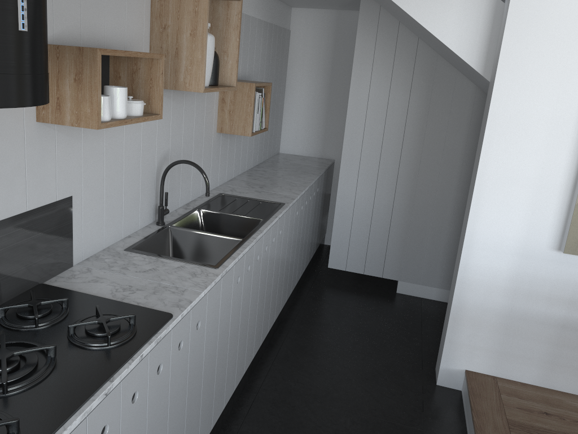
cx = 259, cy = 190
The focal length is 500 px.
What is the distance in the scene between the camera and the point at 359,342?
334 centimetres

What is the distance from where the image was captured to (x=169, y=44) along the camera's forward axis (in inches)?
91.5

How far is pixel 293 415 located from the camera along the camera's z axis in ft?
8.48

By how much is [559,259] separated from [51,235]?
2463 mm

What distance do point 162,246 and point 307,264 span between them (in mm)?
2003

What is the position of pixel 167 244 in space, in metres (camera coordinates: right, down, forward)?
(-0.48, 0.28, 2.56)

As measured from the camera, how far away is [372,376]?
2.98 m

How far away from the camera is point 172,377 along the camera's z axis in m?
1.73

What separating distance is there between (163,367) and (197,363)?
1.11ft

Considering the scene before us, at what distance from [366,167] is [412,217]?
54cm

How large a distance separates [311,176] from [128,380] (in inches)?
113

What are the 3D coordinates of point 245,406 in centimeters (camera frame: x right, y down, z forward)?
(-7, 114, 262)

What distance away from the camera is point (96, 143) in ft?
6.79

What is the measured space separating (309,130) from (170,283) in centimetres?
325

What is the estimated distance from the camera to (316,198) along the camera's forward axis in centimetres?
418

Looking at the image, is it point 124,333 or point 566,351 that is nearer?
point 124,333

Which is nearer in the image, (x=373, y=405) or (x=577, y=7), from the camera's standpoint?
(x=577, y=7)

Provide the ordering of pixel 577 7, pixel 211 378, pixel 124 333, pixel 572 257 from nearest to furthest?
1. pixel 124 333
2. pixel 211 378
3. pixel 577 7
4. pixel 572 257

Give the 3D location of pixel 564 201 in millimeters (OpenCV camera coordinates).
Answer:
(1547, 57, 2538)

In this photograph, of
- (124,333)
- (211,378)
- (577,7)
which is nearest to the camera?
(124,333)

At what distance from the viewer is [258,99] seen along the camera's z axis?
338cm

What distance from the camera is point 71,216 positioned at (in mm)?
1974
